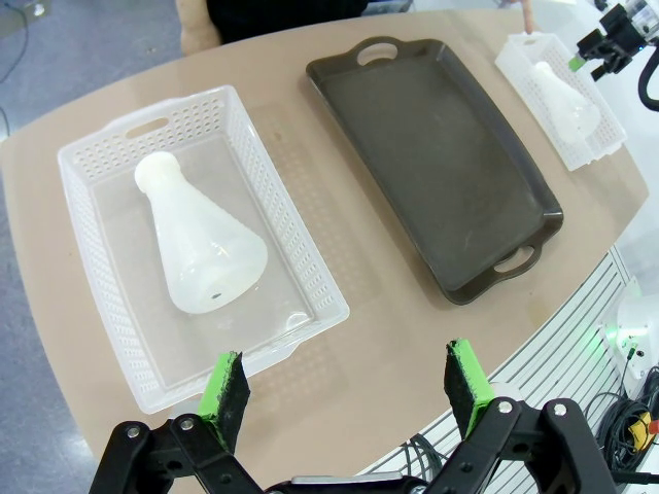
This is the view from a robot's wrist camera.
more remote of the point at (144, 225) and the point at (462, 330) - the point at (462, 330)
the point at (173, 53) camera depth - 1.439m
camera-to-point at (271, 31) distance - 0.580m
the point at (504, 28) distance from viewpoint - 0.687m
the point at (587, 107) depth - 0.544m
